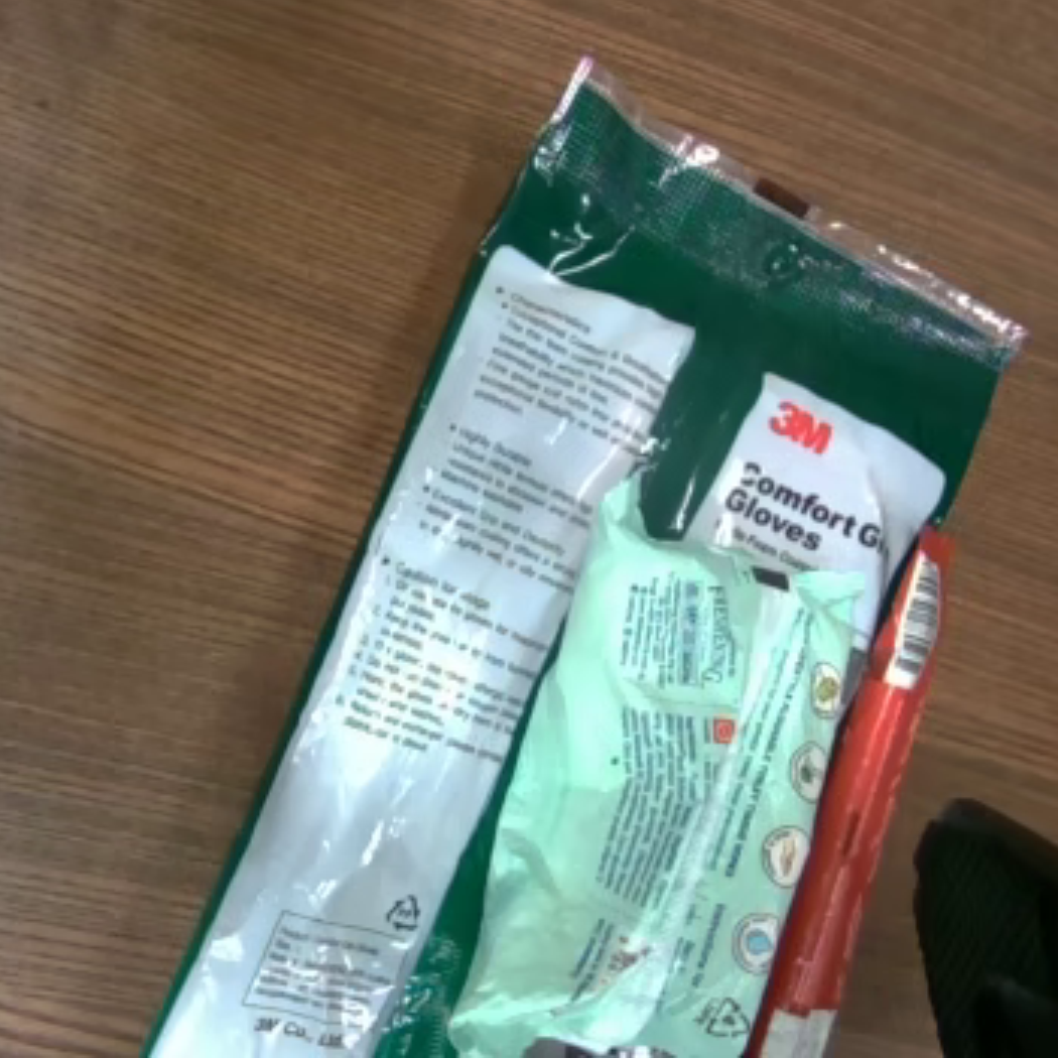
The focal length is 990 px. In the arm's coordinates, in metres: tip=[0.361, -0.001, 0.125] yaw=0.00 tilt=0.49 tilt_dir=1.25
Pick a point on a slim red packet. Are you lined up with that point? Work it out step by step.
Slim red packet: at (878, 736)
Going straight down, the gripper lands at: (311, 674)
Error right in the picture ≈ 0.136 m
Error up in the picture ≈ -0.016 m
Picture right, in the arm's axes = (cos(yaw), sin(yaw)) = (cos(0.00), sin(0.00)) = (1.000, 0.000)
Picture up, in the arm's axes = (-sin(yaw), cos(yaw)) = (0.000, 1.000)
Move = error right × picture right + error up × picture up = 0.136 × (1.000, 0.000) + (-0.016) × (0.000, 1.000) = (0.136, -0.016) m
New position = tip + move = (0.361, -0.001) + (0.136, -0.016) = (0.497, -0.017) m
Distance to move = √(0.136² + (-0.016)²) = 0.137 m
Lined up (within 0.02 m)? 0.137 ≥ 0.02, so no
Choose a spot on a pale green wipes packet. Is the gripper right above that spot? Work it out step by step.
Pale green wipes packet: at (657, 817)
Going straight down, the gripper lands at: (311, 674)
Error right in the picture ≈ 0.069 m
Error up in the picture ≈ -0.026 m
Picture right, in the arm's axes = (cos(yaw), sin(yaw)) = (cos(0.00), sin(0.00)) = (1.000, 0.000)
Picture up, in the arm's axes = (-sin(yaw), cos(yaw)) = (0.000, 1.000)
Move = error right × picture right + error up × picture up = 0.069 × (1.000, 0.000) + (-0.026) × (0.000, 1.000) = (0.069, -0.026) m
New position = tip + move = (0.361, -0.001) + (0.069, -0.026) = (0.430, -0.027) m
Distance to move = √(0.069² + (-0.026)²) = 0.074 m
Lined up (within 0.02 m)? 0.074 ≥ 0.02, so no
